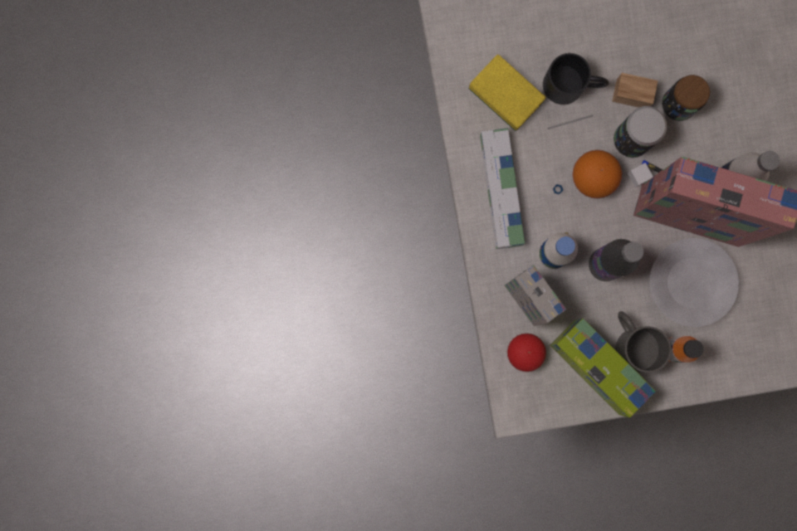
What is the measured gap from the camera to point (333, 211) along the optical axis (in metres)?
2.746

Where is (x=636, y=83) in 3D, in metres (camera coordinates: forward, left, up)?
(1.974, -0.408, 0.312)

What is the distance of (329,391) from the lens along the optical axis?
106.70 inches

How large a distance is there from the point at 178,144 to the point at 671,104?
4.178 feet

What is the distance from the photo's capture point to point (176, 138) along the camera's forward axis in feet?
9.050

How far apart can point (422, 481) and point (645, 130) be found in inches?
44.81

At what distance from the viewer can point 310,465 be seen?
2.695 metres

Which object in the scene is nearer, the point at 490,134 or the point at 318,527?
the point at 490,134

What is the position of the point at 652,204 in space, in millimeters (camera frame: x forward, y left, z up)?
(1855, -410, 98)

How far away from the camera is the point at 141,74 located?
9.091 ft

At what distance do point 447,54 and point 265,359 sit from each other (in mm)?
996

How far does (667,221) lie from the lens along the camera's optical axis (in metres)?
1.955

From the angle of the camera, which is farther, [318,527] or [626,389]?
[318,527]

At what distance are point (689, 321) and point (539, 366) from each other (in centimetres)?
27.4

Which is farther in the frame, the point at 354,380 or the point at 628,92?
the point at 354,380

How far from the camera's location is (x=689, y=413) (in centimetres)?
271.1

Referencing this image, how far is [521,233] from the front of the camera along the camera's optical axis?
195.7cm
